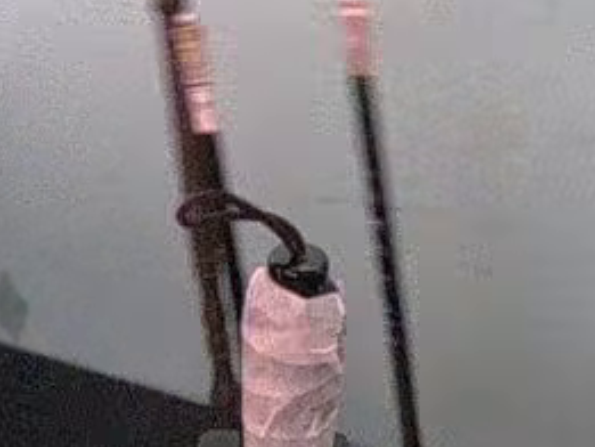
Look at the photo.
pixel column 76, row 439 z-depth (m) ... 0.708
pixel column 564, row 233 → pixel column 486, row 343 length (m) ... 0.090
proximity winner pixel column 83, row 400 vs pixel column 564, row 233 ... pixel column 564, row 233
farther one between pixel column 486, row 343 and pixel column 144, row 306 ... pixel column 144, row 306
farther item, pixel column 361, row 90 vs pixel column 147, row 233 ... pixel column 147, row 233
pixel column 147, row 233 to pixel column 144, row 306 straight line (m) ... 0.071
